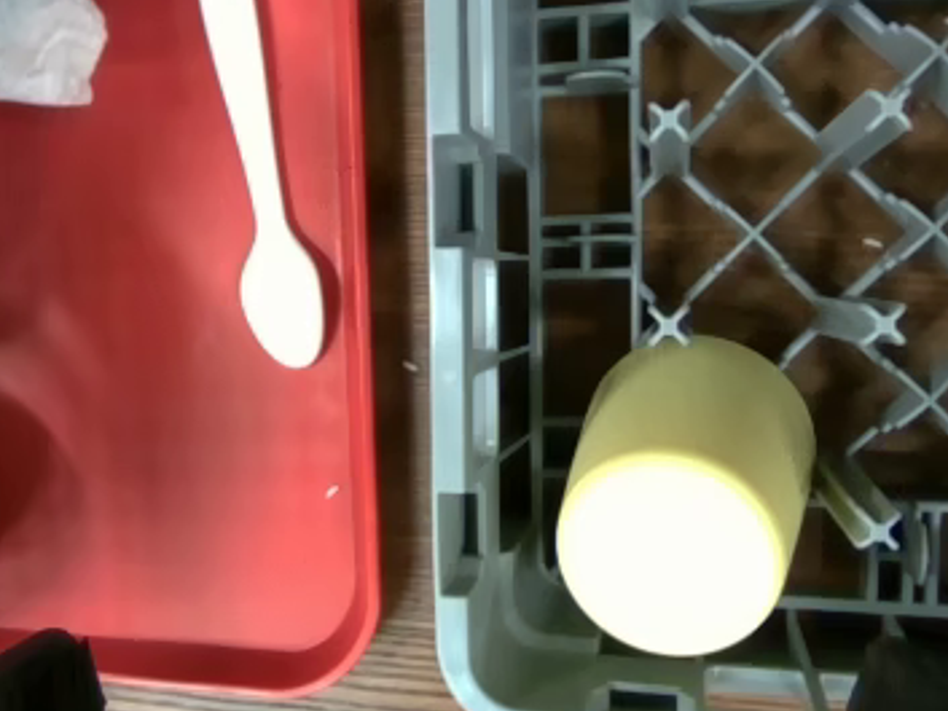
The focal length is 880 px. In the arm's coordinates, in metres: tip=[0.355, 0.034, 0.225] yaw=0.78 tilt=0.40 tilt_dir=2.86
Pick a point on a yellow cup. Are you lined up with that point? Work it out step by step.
Yellow cup: pixel (688, 481)
Where the gripper would land: (574, 461)
Offset right in the image ≈ 0.027 m
Offset up in the image ≈ -0.001 m
Image right, in the arm's axes = (cos(yaw), sin(yaw)) = (cos(0.78), sin(0.78)) = (0.711, 0.703)
Image up, in the arm's axes = (-sin(yaw), cos(yaw)) = (-0.703, 0.711)
Move = offset right · image right + offset up · image up = 0.027 · (0.711, 0.703) + (-0.001) · (-0.703, 0.711) = (0.020, 0.018) m
Target = tip + move = (0.355, 0.034) + (0.020, 0.018) = (0.375, 0.052) m
Distance to move = √(0.020² + 0.018²) = 0.027 m
Lined up (within 0.02 m)? 0.027 ≥ 0.02, so no
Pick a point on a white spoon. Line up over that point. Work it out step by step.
White spoon: pixel (277, 277)
Where the gripper would land: (574, 461)
Offset right in the image ≈ -0.125 m
Offset up in the image ≈ 0.046 m
Image right, in the arm's axes = (cos(yaw), sin(yaw)) = (cos(0.78), sin(0.78)) = (0.711, 0.703)
Image up, in the arm's axes = (-sin(yaw), cos(yaw)) = (-0.703, 0.711)
Move = offset right · image right + offset up · image up = -0.125 · (0.711, 0.703) + 0.046 · (-0.703, 0.711) = (-0.121, -0.055) m
Target = tip + move = (0.355, 0.034) + (-0.121, -0.055) = (0.234, -0.021) m
Distance to move = √((-0.121)² + (-0.055)²) = 0.133 m
Lined up to begin with (within 0.02 m)? 0.133 ≥ 0.02, so no
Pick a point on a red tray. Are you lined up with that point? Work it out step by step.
Red tray: pixel (175, 454)
Where the gripper would land: (574, 461)
Offset right in the image ≈ -0.177 m
Offset up in the image ≈ -0.028 m
Image right, in the arm's axes = (cos(yaw), sin(yaw)) = (cos(0.78), sin(0.78)) = (0.711, 0.703)
Image up, in the arm's axes = (-sin(yaw), cos(yaw)) = (-0.703, 0.711)
Move = offset right · image right + offset up · image up = -0.177 · (0.711, 0.703) + (-0.028) · (-0.703, 0.711) = (-0.106, -0.144) m
Target = tip + move = (0.355, 0.034) + (-0.106, -0.144) = (0.249, -0.110) m
Distance to move = √((-0.106)² + (-0.144)²) = 0.179 m
Lined up (within 0.02 m)? 0.179 ≥ 0.02, so no
